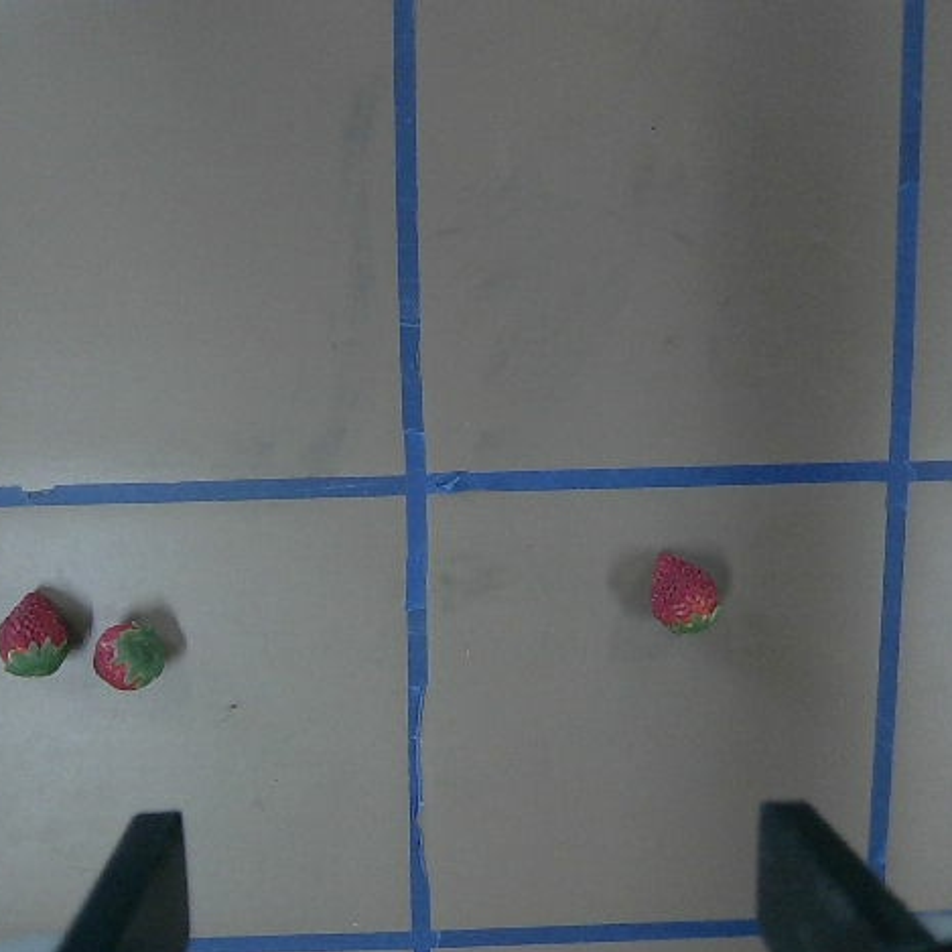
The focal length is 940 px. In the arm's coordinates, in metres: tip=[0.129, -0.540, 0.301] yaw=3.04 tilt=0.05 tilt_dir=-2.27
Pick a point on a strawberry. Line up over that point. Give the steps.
Strawberry: pixel (687, 599)
Going straight down, the gripper lands at: (410, 566)
Offset right in the image ~ 0.128 m
Offset up in the image ~ -0.014 m
Image right, in the arm's axes = (cos(yaw), sin(yaw)) = (cos(3.04), sin(3.04)) = (-0.995, 0.101)
Image up, in the arm's axes = (-sin(yaw), cos(yaw)) = (-0.101, -0.995)
Move = offset right * image right + offset up * image up = 0.128 * (-0.995, 0.101) + (-0.014) * (-0.101, -0.995) = (-0.126, 0.027) m
New position = tip + move = (0.129, -0.540) + (-0.126, 0.027) = (0.003, -0.513) m
Length of the move = sqrt((-0.126)**2 + 0.027**2) = 0.129 m
Lined up already (within 0.02 m)? 0.129 >= 0.02, so no
